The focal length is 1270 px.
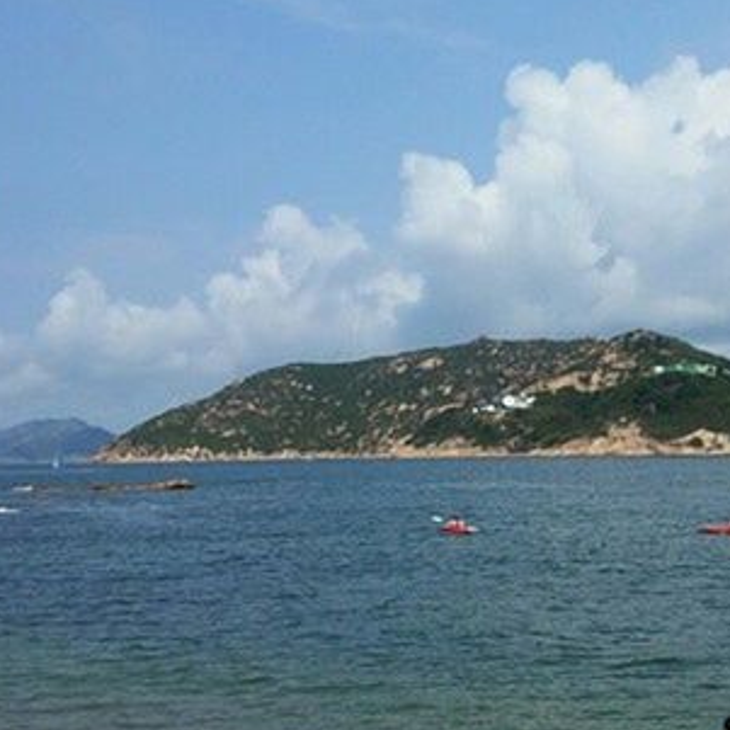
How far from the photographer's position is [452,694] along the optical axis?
14.5 m

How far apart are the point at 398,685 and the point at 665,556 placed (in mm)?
15163

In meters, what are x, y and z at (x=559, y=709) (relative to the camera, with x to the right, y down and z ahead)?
(2.07, 3.68, 13.55)

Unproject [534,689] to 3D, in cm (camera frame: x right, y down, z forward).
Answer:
(196, 375, 1464)

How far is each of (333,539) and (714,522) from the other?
1139 cm

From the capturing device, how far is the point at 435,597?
23189 millimetres

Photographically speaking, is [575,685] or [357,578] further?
[357,578]

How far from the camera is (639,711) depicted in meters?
13.3

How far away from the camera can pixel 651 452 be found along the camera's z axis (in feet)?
239

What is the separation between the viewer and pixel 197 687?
15.5m

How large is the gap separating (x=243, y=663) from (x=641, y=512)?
27.6 meters

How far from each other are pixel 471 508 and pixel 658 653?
33009mm

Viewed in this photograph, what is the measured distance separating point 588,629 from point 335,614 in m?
4.52

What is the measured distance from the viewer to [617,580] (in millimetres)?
24633

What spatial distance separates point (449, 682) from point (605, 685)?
184 cm

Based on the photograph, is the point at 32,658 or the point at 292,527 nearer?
the point at 32,658

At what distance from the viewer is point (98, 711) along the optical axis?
1440cm

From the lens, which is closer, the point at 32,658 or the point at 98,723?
the point at 98,723

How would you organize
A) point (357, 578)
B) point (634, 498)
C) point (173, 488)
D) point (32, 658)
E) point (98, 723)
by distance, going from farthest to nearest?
point (173, 488), point (634, 498), point (357, 578), point (32, 658), point (98, 723)

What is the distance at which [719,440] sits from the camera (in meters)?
69.9

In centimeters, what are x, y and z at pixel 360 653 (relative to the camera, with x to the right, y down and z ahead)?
(-5, 391, 1747)

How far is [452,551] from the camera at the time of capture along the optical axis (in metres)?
31.9

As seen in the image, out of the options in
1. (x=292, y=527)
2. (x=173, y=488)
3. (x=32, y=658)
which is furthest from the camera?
(x=173, y=488)
